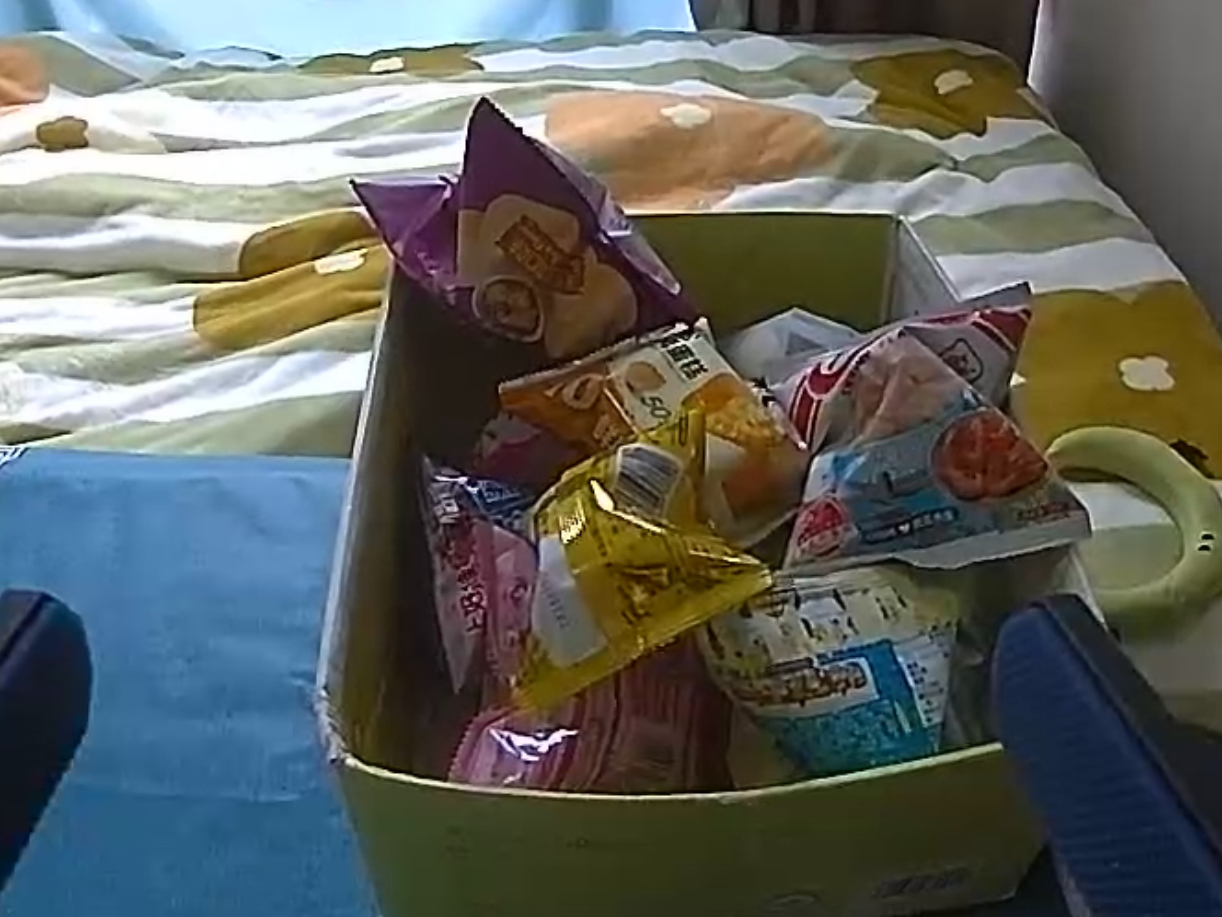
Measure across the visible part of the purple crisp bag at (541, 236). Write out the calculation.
Physical size ≈ 8.2 cm
Edge pixels: (451, 317), (599, 184)
Size in pixels = √((599 - 451)² + (317 - 184)²) = 199 px
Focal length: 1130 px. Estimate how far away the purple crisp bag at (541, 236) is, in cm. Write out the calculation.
Distance from the camera = focal length × physical size / size in pixels = 1130 × 8.2 / 199 = 46.6 cm
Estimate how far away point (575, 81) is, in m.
1.276
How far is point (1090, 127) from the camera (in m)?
1.362
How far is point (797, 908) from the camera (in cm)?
33.6
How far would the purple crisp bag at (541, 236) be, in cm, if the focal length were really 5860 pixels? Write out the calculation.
Distance from the camera = focal length × physical size / size in pixels = 5860 × 8.2 / 199 = 241.5 cm
